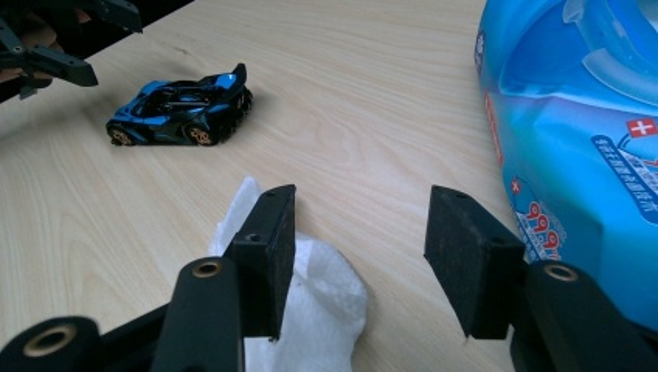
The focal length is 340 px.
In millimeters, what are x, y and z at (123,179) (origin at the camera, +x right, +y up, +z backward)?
(-166, 6, -272)

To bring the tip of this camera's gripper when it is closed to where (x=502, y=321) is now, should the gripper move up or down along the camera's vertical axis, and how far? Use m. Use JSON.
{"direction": "down", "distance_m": 0.023}

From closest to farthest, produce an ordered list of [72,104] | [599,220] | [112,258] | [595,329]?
[595,329]
[599,220]
[112,258]
[72,104]

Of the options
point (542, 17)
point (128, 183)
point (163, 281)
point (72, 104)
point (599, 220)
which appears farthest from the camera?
point (72, 104)

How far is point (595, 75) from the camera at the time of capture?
13.5 cm

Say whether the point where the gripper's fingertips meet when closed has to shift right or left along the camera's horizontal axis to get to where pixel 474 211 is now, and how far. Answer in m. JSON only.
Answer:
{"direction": "right", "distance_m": 0.027}

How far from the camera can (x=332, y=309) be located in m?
0.149

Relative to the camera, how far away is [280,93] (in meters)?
0.299

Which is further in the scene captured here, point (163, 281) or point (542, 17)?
point (163, 281)

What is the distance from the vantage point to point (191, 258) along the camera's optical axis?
0.199 meters

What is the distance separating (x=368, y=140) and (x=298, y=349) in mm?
140

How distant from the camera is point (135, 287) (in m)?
0.195

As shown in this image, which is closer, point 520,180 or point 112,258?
point 520,180

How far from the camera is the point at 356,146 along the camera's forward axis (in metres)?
0.228

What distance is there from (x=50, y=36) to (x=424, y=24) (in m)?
0.350

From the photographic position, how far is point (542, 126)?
0.133 metres

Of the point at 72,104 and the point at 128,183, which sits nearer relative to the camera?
the point at 128,183

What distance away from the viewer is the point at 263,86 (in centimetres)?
31.5

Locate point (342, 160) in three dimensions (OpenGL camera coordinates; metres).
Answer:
(0.009, 0.017, -0.222)

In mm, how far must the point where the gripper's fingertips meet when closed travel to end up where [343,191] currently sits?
92

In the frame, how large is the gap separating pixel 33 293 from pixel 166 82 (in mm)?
188

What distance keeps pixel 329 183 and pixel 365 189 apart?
0.078 feet

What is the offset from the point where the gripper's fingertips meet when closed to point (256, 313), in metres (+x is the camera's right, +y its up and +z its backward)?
(-0.025, -0.021, 0.039)

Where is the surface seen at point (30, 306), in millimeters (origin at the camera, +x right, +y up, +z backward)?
(-183, -74, -205)

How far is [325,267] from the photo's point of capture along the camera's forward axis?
6.47 inches

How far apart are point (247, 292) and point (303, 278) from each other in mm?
85

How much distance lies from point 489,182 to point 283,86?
0.653 feet
